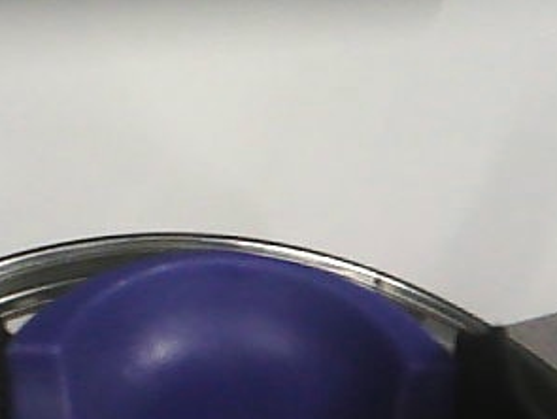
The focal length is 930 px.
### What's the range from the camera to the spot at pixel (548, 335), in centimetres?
The spot at pixel (548, 335) sits about 66.3 centimetres away.

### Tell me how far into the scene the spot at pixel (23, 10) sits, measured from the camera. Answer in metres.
Estimated at 0.397 metres.

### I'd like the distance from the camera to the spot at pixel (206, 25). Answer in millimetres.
Depth: 443 millimetres.

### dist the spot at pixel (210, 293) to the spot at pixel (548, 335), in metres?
Somewhere around 0.578 metres.

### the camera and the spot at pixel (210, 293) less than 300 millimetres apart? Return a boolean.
true

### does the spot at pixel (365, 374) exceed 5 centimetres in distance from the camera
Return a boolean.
true

